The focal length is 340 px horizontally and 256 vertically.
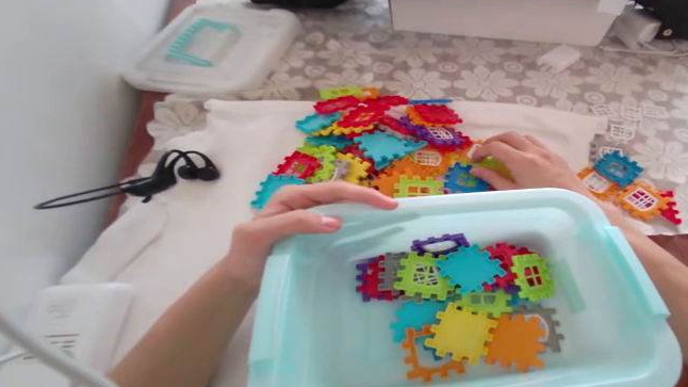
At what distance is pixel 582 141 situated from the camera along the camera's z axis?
370mm

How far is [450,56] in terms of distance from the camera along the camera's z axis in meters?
0.503

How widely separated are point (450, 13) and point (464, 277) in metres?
0.556

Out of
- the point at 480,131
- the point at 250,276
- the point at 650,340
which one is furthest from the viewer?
the point at 480,131

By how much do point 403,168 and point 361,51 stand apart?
0.302m

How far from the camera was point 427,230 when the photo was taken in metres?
0.290

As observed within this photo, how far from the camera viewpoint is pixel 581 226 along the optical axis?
0.221 meters

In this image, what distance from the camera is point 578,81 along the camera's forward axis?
0.435 m

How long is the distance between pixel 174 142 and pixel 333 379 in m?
0.378

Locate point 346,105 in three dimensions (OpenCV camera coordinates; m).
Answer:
(0.007, -0.137, 0.419)

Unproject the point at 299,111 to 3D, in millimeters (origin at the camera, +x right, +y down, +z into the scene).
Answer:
(-47, -132, 449)

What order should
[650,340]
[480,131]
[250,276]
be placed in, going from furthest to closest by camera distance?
1. [480,131]
2. [250,276]
3. [650,340]

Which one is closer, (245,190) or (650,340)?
(650,340)

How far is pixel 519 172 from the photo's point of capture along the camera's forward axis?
11.72 inches

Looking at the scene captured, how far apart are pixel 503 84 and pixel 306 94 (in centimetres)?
28.0

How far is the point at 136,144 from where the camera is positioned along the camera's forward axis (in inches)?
19.89

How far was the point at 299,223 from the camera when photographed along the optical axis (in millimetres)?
243

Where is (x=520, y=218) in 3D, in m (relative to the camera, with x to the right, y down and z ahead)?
(0.157, 0.030, 0.274)

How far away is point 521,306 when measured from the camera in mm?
279

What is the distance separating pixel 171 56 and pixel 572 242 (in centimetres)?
60.7

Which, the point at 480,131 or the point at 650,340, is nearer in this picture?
the point at 650,340

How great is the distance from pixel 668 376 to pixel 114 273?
1.542 ft
